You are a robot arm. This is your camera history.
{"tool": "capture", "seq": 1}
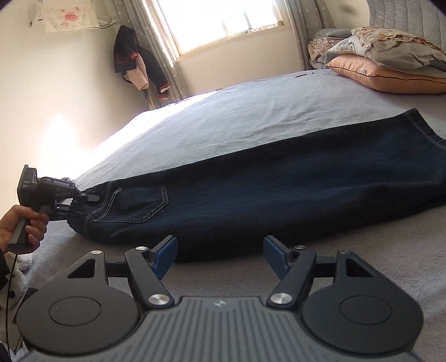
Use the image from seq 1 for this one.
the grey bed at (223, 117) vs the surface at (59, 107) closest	the grey bed at (223, 117)
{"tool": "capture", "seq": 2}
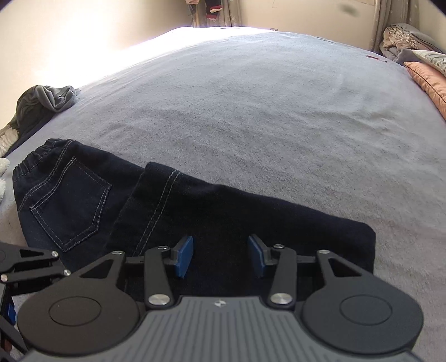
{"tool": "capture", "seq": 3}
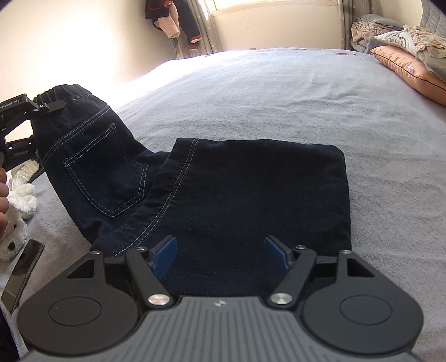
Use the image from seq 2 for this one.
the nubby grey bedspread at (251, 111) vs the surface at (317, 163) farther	the nubby grey bedspread at (251, 111)
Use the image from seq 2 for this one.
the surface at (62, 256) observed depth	0.18 m
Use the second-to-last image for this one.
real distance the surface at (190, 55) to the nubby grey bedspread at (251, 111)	0.51 m
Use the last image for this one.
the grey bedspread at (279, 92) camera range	0.49 m
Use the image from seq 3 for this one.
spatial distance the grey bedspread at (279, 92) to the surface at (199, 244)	0.46 m
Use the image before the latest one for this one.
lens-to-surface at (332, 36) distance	1.44 m
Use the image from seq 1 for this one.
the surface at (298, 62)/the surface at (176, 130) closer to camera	the surface at (176, 130)
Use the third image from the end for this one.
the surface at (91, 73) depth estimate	1.75 m
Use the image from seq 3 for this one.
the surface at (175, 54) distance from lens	2.28 m
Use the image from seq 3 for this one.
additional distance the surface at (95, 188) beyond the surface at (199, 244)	0.07 m
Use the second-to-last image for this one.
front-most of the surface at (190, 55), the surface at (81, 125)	the surface at (81, 125)
